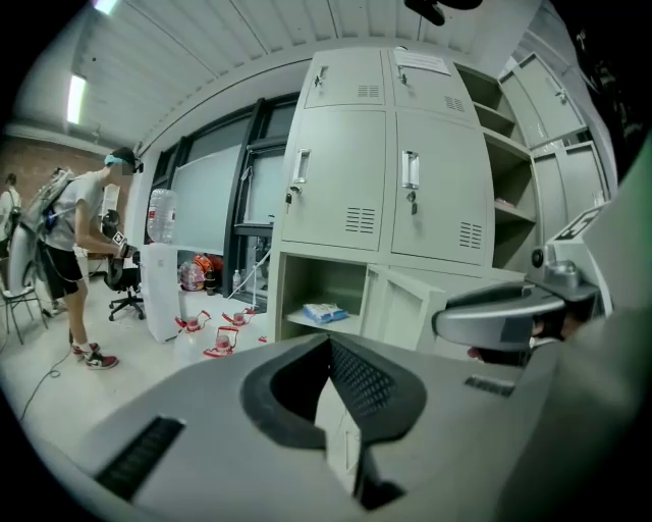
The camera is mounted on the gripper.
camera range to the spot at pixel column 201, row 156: 1.612 meters
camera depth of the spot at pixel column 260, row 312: 1.156 meters
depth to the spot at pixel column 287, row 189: 0.416 meters
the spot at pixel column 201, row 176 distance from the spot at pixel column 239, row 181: 0.979 meters
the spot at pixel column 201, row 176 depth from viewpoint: 1.581 meters
